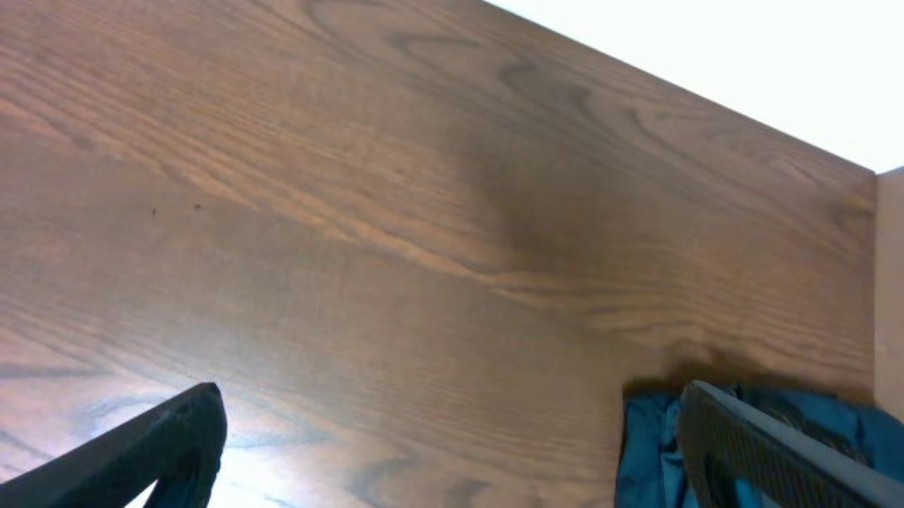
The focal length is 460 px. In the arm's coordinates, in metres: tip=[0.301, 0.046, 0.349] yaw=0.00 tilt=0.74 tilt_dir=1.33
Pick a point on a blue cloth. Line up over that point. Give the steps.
Blue cloth: pixel (664, 445)
Going straight down, the gripper lands at: (369, 394)
Error right in the image ≈ 0.282 m
Error up in the image ≈ -0.047 m
Image right, in the arm's axes = (cos(yaw), sin(yaw)) = (cos(0.00), sin(0.00)) = (1.000, 0.000)
Image up, in the arm's axes = (-sin(yaw), cos(yaw)) = (0.000, 1.000)
Move = error right × image right + error up × image up = 0.282 × (1.000, 0.000) + (-0.047) × (0.000, 1.000) = (0.282, -0.047) m
New position = tip + move = (0.301, 0.046) + (0.282, -0.047) = (0.583, -0.001) m
Length of the move = √(0.282² + (-0.047)²) = 0.286 m
Lined up to begin with (within 0.02 m)? 0.286 ≥ 0.02, so no
